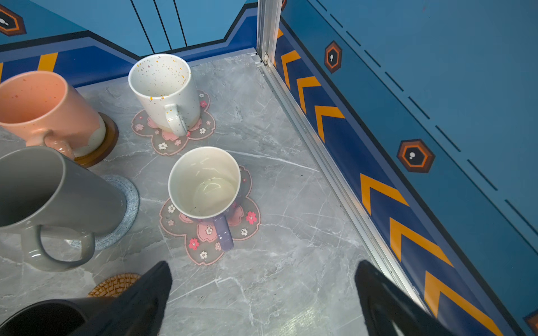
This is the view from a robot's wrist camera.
Up or down from the gripper's aim in the wrist cam: how far to the speckled cream-white mug at x=161, y=82 (mm)? No need to be exact.
Up by 56 millimeters.

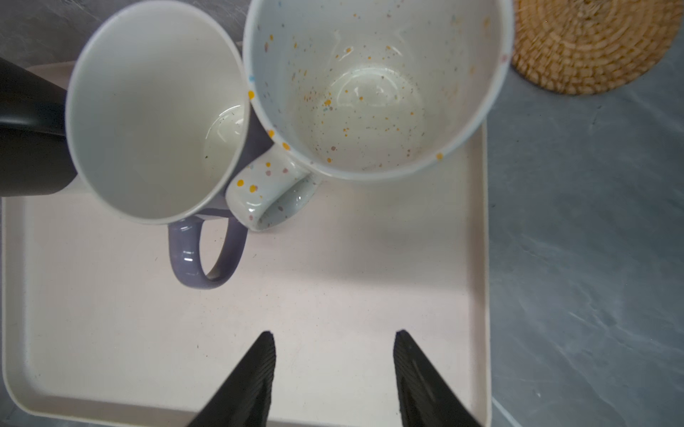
Up or down from the gripper's aim in the wrist cam: how far to the speckled mug at x=376, y=80 (mm)? No need to be exact.
Up by 85 millimeters.

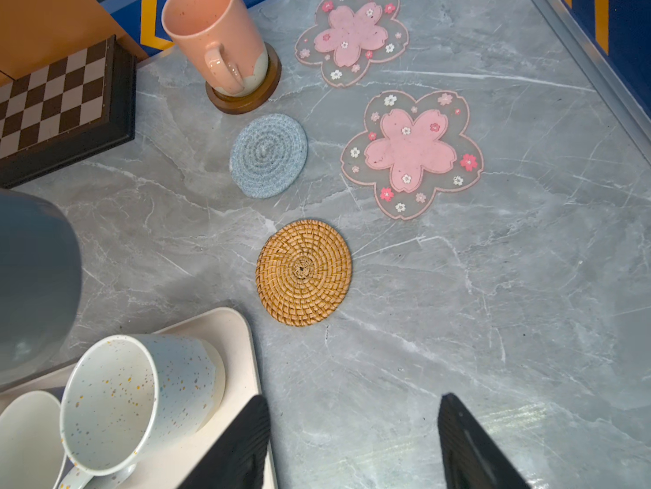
Up or down from the gripper's aim in the wrist cam: how far to the dark wooden coaster at x=232, y=105 (mm)? No need to be exact.
Up by 58 millimeters.

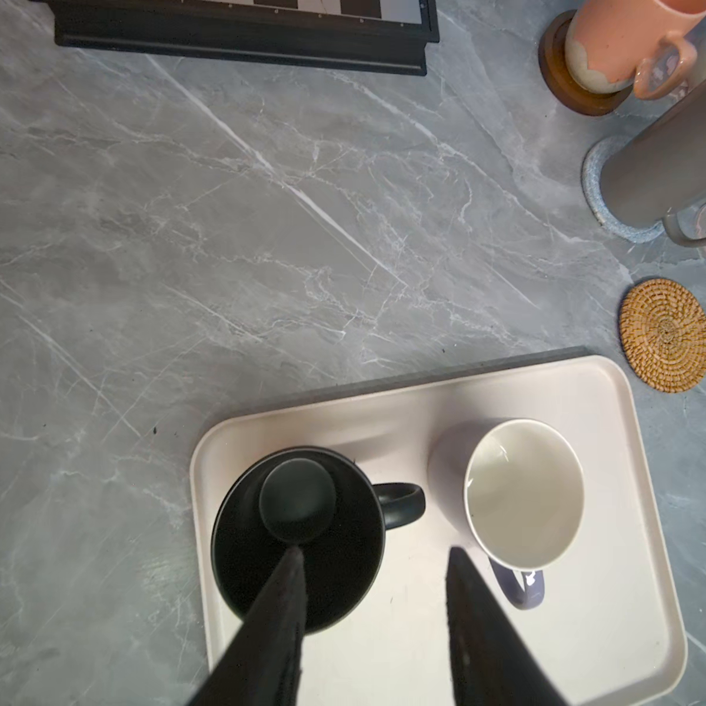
Up or down from the gripper's aim in the wrist cam: how far to the grey mug (mm)? No need to be exact.
Up by 75 millimeters.

